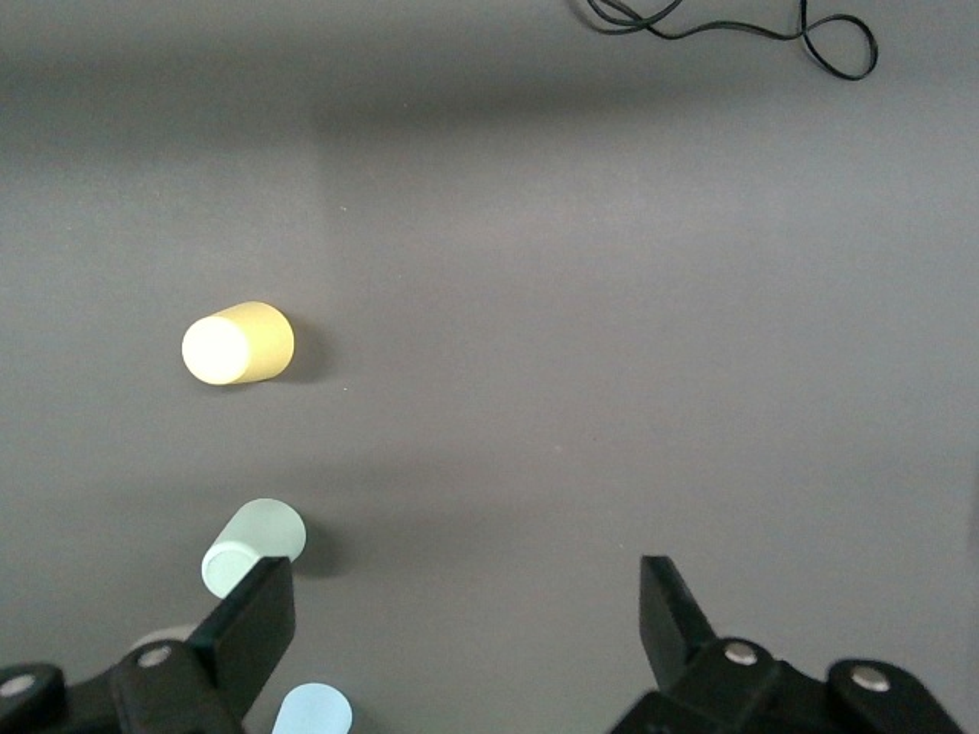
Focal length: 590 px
Question: Exceeds 3.9 cm in width: the yellow cup near 239,344? Write 1 for yes and 0 for no.
Answer: 1

Question: How far does the yellow cup near 239,344 extend at its longest (centimeters)? A rough figure will do. Digits only.
Answer: 10

Question: Guess how far the yellow cup near 239,344 is from the lens. I need it in centimeters. A rough figure will do. Digits only.
Answer: 49

